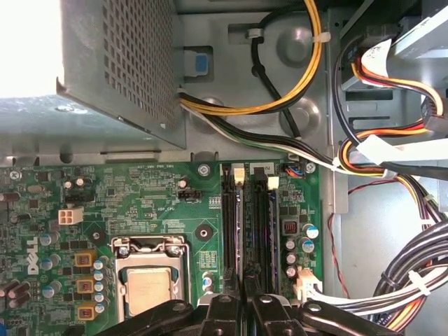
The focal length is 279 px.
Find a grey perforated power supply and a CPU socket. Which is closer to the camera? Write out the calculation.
Grey perforated power supply: at (119, 70), depth ≈ 7.8 cm
CPU socket: at (149, 279), depth ≈ 18.6 cm
Depths: 7.8 < 18.6
Closer to the camera: grey perforated power supply
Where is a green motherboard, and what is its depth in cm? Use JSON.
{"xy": [140, 203], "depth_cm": 19.2}
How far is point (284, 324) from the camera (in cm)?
7.9
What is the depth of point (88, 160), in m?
0.197
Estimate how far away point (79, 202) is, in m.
0.191
